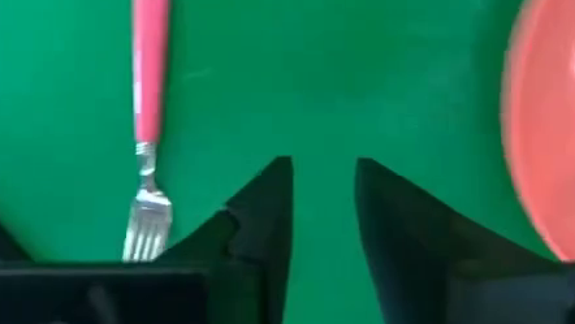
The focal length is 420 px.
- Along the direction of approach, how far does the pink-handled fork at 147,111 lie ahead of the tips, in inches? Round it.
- About 6 in.
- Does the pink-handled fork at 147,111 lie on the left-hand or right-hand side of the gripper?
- Left.
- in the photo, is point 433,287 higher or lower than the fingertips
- Lower.
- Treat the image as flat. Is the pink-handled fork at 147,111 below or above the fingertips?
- Above.
